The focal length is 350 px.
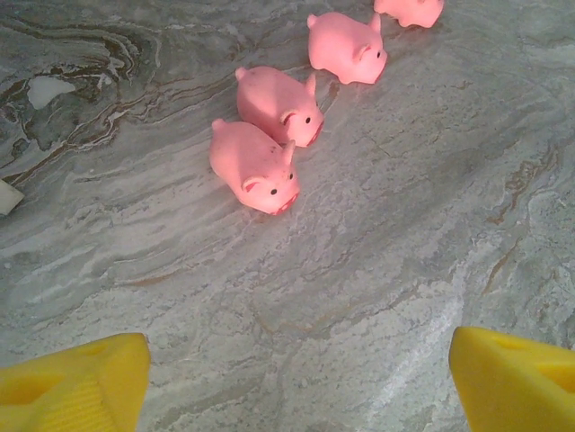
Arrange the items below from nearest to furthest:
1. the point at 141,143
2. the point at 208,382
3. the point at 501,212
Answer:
the point at 208,382 < the point at 141,143 < the point at 501,212

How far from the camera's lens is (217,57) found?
200mm

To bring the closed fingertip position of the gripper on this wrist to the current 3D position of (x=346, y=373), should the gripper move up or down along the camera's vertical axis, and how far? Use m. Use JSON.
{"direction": "down", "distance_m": 0.035}

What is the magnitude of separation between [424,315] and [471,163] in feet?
0.310

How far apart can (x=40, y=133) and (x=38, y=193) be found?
0.104ft

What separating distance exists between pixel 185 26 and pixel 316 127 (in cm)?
10.3

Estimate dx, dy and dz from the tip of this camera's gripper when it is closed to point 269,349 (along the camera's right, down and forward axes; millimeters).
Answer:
(-11, 24, 63)

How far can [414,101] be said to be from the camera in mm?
212

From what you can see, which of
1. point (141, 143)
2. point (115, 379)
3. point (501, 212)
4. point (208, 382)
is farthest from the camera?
point (501, 212)

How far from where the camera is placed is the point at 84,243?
157 mm

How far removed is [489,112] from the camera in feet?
0.718

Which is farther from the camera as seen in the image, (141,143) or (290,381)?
(141,143)

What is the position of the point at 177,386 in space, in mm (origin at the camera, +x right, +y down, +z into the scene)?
(-48, 71, 145)

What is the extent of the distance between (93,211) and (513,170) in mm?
229

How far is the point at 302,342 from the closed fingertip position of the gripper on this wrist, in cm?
6.9

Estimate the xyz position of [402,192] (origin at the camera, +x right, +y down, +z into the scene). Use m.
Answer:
(0.060, -0.013, 0.191)

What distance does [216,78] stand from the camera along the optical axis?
0.196 metres

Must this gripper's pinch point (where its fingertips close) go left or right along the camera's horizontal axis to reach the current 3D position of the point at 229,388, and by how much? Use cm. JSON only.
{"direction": "left", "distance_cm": 2.8}

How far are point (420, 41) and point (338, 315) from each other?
0.601 feet

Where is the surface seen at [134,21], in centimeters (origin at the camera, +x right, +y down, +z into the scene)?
(-9.0, -11.1, 19.9)

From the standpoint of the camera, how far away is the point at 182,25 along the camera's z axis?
0.668ft

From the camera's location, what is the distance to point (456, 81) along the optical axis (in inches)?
8.77

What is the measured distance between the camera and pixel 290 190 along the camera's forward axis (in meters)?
0.162

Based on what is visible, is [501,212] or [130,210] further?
[501,212]

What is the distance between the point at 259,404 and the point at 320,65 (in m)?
0.177

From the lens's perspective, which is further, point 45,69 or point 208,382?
point 45,69

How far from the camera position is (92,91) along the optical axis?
0.596 ft
